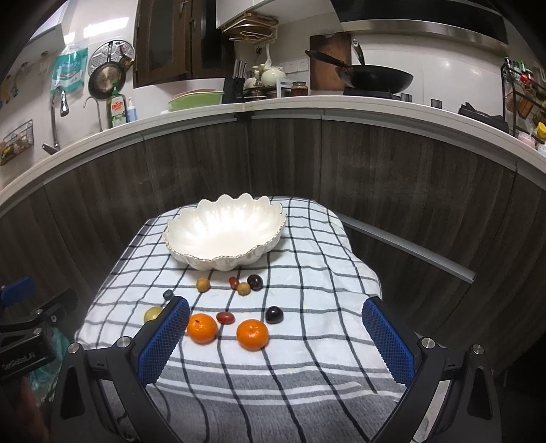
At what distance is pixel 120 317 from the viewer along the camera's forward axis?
0.968ft

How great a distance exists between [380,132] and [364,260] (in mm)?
428

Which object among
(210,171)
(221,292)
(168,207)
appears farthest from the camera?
(210,171)

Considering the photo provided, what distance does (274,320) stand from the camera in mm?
297

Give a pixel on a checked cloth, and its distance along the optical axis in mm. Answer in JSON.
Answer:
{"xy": [307, 341], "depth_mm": 268}

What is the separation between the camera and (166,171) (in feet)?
2.179

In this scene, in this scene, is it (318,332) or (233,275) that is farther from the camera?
(233,275)

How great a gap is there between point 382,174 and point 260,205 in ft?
1.153

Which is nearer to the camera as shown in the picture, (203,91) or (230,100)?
(203,91)

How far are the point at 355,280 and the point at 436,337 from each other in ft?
1.858

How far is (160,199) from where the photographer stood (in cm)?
68.7

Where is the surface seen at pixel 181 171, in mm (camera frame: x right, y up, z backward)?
(-355, 237, -710)

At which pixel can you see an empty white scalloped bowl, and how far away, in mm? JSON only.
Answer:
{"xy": [224, 234], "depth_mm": 522}

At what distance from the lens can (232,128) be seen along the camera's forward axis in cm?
78.9

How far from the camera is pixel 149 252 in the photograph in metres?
0.471

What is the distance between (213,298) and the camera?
0.352 meters

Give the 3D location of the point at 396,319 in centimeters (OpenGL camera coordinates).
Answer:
(5.5, -3.9, -7.9)

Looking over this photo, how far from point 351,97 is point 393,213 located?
348 millimetres

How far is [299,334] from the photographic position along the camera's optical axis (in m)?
0.283
